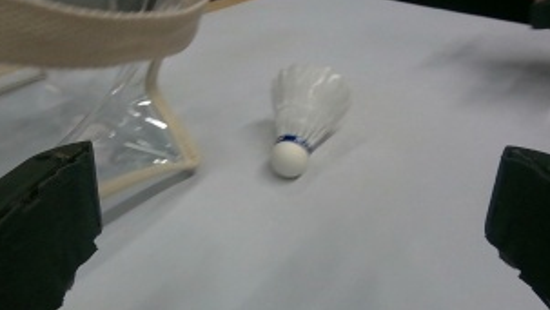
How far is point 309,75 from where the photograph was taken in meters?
0.29

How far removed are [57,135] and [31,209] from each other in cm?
26.7

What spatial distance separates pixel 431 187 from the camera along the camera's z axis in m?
0.27

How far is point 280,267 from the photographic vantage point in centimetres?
21.3

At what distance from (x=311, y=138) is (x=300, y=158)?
0.067ft

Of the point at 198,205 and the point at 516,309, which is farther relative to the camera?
the point at 198,205

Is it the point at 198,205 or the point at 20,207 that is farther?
the point at 198,205

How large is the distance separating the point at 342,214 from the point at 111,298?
5.44 inches

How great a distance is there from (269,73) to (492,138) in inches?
8.32

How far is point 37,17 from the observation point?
0.12 m

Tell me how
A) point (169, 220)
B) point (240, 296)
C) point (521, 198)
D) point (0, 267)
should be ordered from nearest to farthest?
point (0, 267)
point (521, 198)
point (240, 296)
point (169, 220)

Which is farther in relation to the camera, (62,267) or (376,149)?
(376,149)

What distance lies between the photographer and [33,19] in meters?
0.12

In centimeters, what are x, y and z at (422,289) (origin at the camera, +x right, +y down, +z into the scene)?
(7.5, 6.9, 20.8)

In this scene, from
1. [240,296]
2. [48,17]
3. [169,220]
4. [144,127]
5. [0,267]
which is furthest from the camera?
[144,127]

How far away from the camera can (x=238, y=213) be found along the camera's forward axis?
0.24m

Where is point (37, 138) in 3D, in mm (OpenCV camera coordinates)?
(-184, -13, 293)

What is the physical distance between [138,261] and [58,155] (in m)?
0.14

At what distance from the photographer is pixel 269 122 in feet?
1.08

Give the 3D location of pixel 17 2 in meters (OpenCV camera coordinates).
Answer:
(-0.078, -0.046, 0.113)

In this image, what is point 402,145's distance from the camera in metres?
0.31

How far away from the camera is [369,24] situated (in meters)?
0.55

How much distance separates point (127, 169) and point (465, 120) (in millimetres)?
279
